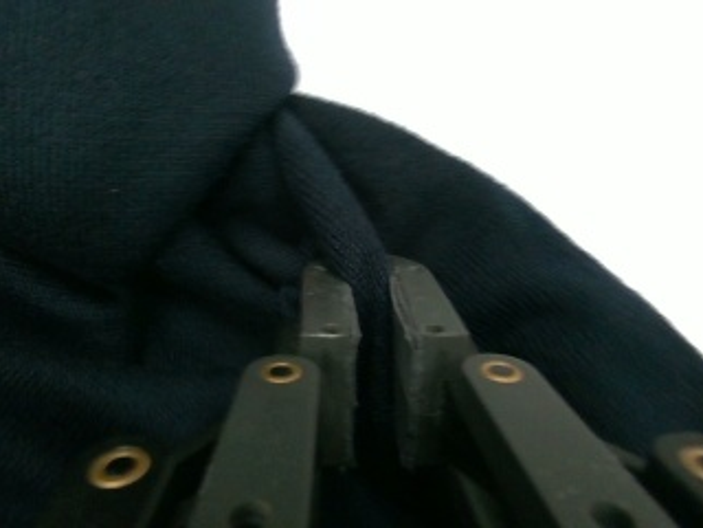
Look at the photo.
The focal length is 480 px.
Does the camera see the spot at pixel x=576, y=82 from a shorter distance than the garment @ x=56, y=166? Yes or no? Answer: No.
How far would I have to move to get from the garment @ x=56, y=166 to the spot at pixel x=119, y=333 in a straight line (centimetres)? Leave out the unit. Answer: 4.0
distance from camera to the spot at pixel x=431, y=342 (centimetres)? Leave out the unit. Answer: 7.9
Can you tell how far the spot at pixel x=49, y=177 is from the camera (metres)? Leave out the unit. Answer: 0.090
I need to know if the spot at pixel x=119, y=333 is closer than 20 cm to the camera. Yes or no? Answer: Yes.
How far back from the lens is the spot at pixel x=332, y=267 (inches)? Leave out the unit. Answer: 4.1
